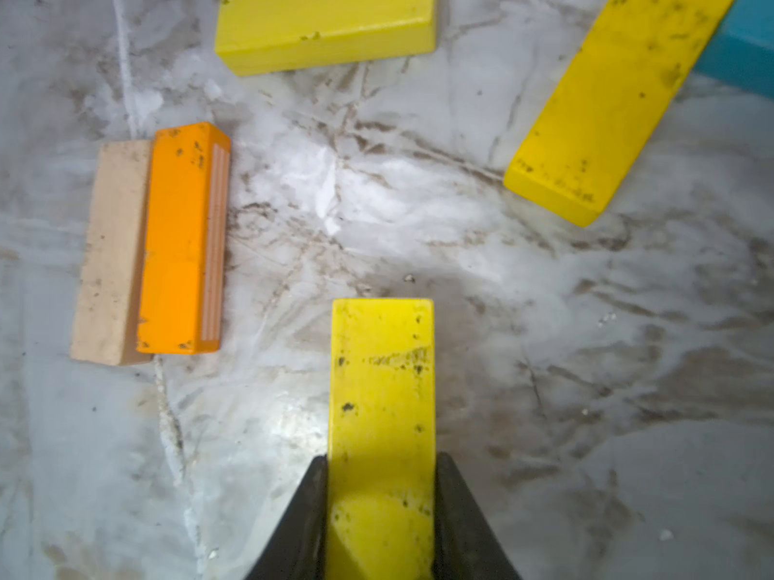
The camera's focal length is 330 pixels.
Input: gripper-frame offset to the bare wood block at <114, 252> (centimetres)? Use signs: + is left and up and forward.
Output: (+11.5, +3.9, +6.6)
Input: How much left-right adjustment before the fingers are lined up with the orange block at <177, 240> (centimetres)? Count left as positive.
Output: +8.3
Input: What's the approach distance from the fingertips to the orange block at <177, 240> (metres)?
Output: 0.061
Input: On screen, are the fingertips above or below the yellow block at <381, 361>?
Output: below
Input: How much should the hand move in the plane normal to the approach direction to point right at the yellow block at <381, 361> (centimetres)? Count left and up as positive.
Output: (+0.1, +3.1)
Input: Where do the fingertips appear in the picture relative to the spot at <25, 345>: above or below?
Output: below
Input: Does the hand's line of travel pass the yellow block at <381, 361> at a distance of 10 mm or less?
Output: no
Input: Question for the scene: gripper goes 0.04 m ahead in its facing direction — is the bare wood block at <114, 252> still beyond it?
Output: yes
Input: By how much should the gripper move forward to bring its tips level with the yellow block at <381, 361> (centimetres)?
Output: 0.9
